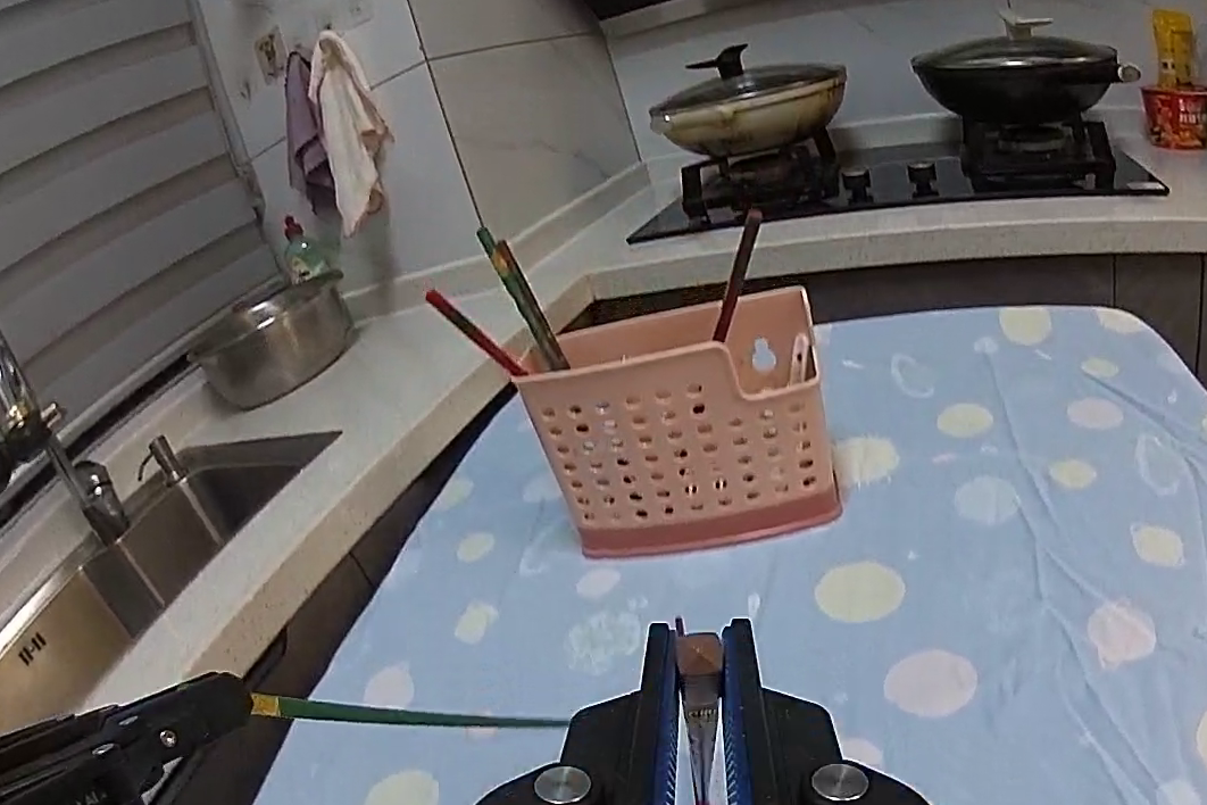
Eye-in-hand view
Operator: Compare the depth of the blue dotted cloth @ [1067, 599] and the pink slotted utensil basket @ [675, 445]. Which is farther? Use a full sentence.
Robot: When the blue dotted cloth @ [1067, 599] and the pink slotted utensil basket @ [675, 445] are compared by camera distance, the farther is the pink slotted utensil basket.
Operator: Grasp planning: width of the pink slotted utensil basket @ [675, 445]? Use a full sentence.
Robot: The pink slotted utensil basket @ [675, 445] is roughly 17.9 centimeters across.
Operator: How far is the dark red chopstick @ [435, 296] from where the picture was taken? Use a full sentence.
Robot: The dark red chopstick @ [435, 296] sits 37.8 centimeters from the camera.
Operator: How far would I have to move to get from the dark red chopstick @ [435, 296] to the blue dotted cloth @ [1067, 599] in a straight line? Use a full sentence.
Robot: Measured point to point, the dark red chopstick @ [435, 296] and the blue dotted cloth @ [1067, 599] are 39.9 centimeters apart.
